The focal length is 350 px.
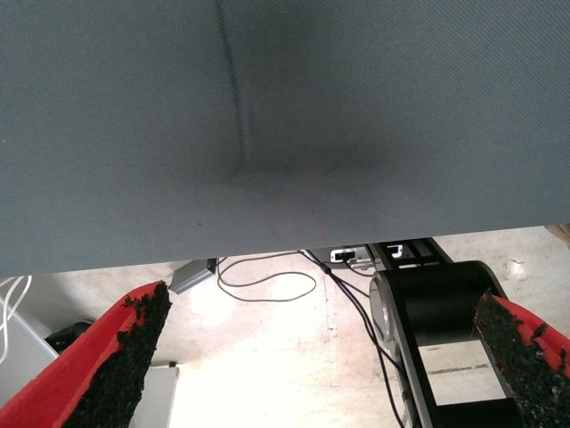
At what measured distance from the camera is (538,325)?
0.078 m

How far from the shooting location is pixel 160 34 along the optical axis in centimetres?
14.1

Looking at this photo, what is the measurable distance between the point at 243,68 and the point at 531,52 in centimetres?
13.2

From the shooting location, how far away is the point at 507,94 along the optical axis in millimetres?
170

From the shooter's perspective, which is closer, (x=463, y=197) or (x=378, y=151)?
(x=378, y=151)

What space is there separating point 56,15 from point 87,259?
0.451ft

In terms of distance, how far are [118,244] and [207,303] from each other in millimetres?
1585

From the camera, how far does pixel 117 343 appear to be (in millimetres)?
72

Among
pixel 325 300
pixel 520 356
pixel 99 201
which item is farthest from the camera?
pixel 325 300

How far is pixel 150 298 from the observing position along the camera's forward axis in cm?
8.7

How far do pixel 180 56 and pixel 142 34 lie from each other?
0.64 inches

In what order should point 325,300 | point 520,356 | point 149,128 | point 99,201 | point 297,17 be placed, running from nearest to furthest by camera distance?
point 520,356 < point 297,17 < point 149,128 < point 99,201 < point 325,300

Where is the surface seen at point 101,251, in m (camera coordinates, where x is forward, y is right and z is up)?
(0.213, -0.117, -0.020)

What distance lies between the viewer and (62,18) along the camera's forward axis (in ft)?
0.445

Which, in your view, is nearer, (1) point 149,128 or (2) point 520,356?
(2) point 520,356

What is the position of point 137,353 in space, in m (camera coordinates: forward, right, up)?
(0.078, -0.035, -0.031)

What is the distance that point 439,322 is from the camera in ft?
1.666

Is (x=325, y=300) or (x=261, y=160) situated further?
(x=325, y=300)

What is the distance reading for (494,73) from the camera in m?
0.163

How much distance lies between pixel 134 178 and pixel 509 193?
21.8 centimetres

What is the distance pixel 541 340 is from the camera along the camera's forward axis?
76mm

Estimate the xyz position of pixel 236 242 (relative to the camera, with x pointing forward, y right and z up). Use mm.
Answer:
(217, -34, -15)

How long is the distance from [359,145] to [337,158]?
13 mm
